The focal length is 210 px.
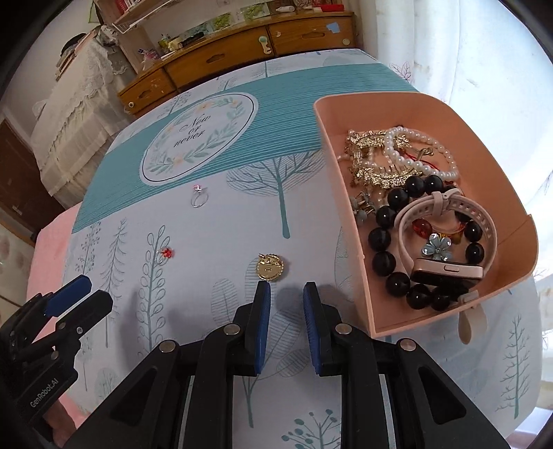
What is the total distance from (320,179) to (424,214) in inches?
3.45

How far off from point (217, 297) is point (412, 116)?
234 mm

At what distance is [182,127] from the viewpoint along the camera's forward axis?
0.916 feet

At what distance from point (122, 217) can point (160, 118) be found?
257mm

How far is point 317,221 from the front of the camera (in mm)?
154

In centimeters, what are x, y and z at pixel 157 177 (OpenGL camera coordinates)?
(-16.9, 8.0, -23.5)

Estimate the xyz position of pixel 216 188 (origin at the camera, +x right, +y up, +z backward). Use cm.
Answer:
(-6.7, 4.8, -19.4)

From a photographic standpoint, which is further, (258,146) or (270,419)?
(258,146)

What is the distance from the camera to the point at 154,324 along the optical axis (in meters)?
0.15

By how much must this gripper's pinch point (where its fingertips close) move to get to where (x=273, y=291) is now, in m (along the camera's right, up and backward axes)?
(-0.009, 0.000, -0.010)

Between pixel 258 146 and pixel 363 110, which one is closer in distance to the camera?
pixel 363 110

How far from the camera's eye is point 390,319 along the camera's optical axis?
0.366ft

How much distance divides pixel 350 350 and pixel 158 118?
1.652 feet

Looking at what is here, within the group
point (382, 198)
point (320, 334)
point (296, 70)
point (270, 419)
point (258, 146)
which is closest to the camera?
point (320, 334)

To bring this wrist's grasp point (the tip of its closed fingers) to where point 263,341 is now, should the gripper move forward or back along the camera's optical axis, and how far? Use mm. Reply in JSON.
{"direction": "back", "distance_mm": 51}

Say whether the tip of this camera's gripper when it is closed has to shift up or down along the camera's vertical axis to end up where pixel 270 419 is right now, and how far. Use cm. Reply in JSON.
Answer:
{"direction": "down", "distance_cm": 8.3}

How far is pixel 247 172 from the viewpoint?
0.634 ft

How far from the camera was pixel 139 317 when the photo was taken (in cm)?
15.4

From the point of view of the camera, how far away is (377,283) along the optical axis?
0.402ft

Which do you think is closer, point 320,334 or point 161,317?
point 320,334

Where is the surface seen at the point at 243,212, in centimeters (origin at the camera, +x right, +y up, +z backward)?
(-3.5, 2.1, -17.3)

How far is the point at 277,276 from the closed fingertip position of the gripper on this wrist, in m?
0.02

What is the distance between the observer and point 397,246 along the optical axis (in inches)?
4.93

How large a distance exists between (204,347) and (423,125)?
236 mm

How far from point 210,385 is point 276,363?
0.268 ft

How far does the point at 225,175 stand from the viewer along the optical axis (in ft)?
0.65

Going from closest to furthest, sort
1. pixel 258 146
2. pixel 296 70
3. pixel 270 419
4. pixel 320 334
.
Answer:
pixel 320 334 < pixel 270 419 < pixel 258 146 < pixel 296 70
